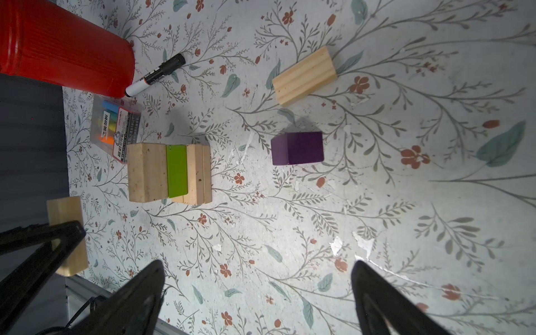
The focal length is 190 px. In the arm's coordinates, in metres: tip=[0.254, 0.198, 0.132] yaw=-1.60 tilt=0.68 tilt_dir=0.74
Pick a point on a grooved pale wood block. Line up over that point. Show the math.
Grooved pale wood block: pixel (311, 73)
Going straight down, the gripper lands at: (312, 213)
Error right in the image ≈ 0.004 m
Error up in the image ≈ 0.132 m
Image right, in the arm's axes = (cos(yaw), sin(yaw)) = (cos(-1.60), sin(-1.60)) = (-0.029, -1.000)
Image up, in the arm's axes = (-sin(yaw), cos(yaw)) = (1.000, -0.029)
Move = error right · image right + error up · image up = 0.004 · (-0.029, -1.000) + 0.132 · (1.000, -0.029) = (0.132, -0.008) m
Target = tip + move = (0.254, 0.198) + (0.132, -0.008) = (0.386, 0.190) m
Length of the move = √(0.132² + (-0.008)²) = 0.132 m
Lined up already (within 0.02 m)? 0.132 ≥ 0.02, so no
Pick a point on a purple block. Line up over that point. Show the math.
Purple block: pixel (296, 148)
Going straight down, the gripper lands at: (312, 213)
Error right in the image ≈ -0.010 m
Error up in the image ≈ 0.064 m
Image right, in the arm's axes = (cos(yaw), sin(yaw)) = (cos(-1.60), sin(-1.60)) = (-0.029, -1.000)
Image up, in the arm's axes = (-sin(yaw), cos(yaw)) = (1.000, -0.029)
Move = error right · image right + error up · image up = -0.010 · (-0.029, -1.000) + 0.064 · (1.000, -0.029) = (0.064, 0.008) m
Target = tip + move = (0.254, 0.198) + (0.064, 0.008) = (0.318, 0.206) m
Length of the move = √(0.064² + 0.008²) = 0.064 m
Lined up already (within 0.02 m)? 0.064 ≥ 0.02, so no
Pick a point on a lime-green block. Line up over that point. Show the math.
Lime-green block: pixel (176, 151)
Going straight down, the gripper lands at: (312, 213)
Error right in the image ≈ -0.155 m
Error up in the image ≈ 0.065 m
Image right, in the arm's axes = (cos(yaw), sin(yaw)) = (cos(-1.60), sin(-1.60)) = (-0.029, -1.000)
Image up, in the arm's axes = (-sin(yaw), cos(yaw)) = (1.000, -0.029)
Move = error right · image right + error up · image up = -0.155 · (-0.029, -1.000) + 0.065 · (1.000, -0.029) = (0.069, 0.153) m
Target = tip + move = (0.254, 0.198) + (0.069, 0.153) = (0.323, 0.351) m
Length of the move = √(0.069² + 0.153²) = 0.168 m
Lined up already (within 0.02 m)? 0.168 ≥ 0.02, so no
